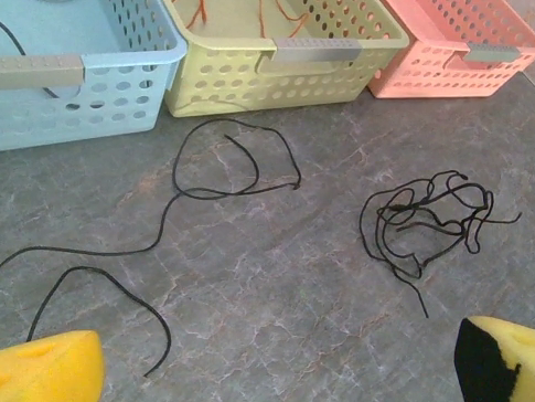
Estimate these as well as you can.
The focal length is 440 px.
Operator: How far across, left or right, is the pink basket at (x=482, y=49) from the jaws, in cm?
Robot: Right by 19.6 centimeters.
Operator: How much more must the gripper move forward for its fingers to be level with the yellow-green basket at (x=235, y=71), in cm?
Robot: Roughly 24.7 centimeters.
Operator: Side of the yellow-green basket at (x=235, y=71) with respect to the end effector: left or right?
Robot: Left.
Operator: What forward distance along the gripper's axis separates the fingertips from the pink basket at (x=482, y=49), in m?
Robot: Roughly 0.363 meters.
